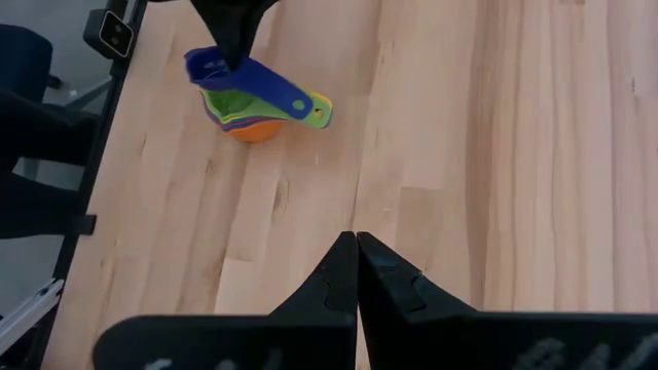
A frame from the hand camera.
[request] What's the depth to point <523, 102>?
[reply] 36.9 cm.
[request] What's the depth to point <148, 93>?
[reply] 44.4 cm.
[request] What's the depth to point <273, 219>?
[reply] 38.0 cm.
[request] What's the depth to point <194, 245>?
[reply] 38.7 cm.
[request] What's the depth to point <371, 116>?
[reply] 39.1 cm.
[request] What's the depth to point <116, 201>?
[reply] 41.5 cm.
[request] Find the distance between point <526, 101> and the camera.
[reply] 36.8 cm.
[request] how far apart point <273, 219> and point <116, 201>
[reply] 20.5 cm.
